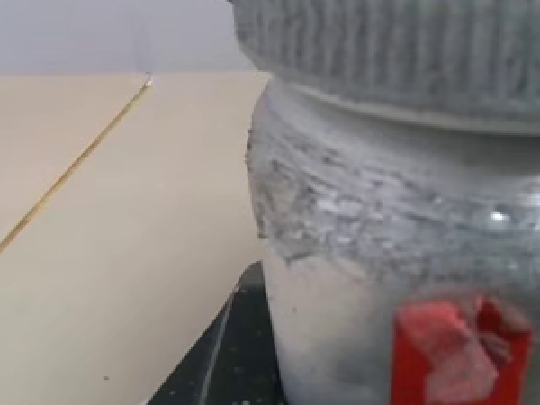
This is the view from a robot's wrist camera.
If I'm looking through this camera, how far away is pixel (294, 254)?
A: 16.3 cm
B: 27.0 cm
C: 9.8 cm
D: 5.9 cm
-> D
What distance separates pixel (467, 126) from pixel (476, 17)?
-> 0.8 cm
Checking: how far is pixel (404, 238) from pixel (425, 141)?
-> 0.8 cm
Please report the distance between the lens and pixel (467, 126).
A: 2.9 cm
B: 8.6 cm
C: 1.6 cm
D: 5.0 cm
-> D
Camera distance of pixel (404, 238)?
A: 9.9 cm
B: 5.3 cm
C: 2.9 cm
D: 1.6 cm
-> B
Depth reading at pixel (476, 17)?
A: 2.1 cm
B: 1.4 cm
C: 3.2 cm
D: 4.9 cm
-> D
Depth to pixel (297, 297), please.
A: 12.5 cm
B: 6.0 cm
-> B
